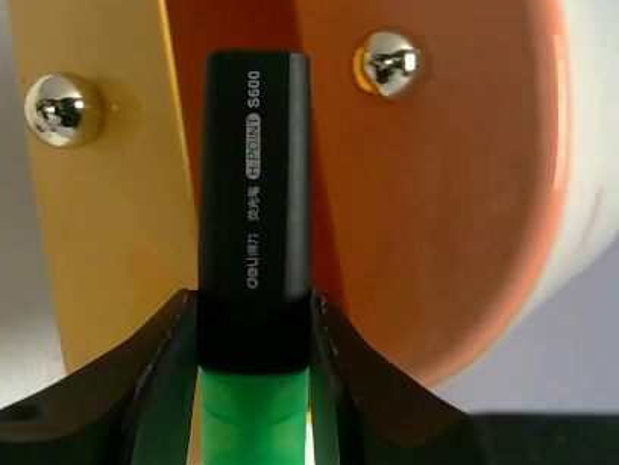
* **pixel of the green-capped highlighter:** x=254, y=230
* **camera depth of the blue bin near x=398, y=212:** blue bin not visible
